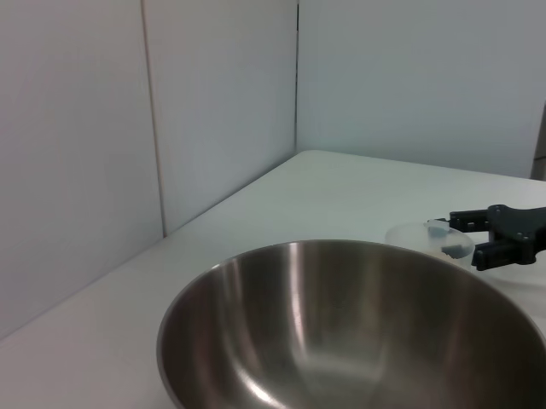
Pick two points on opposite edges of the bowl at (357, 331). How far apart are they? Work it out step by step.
Physical size: about 21.8 cm
Edge pixels: (161, 324), (533, 324)
Size in pixels = 533 - 161 = 372 px
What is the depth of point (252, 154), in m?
0.783
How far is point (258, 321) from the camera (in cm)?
39.7
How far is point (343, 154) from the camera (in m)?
0.901
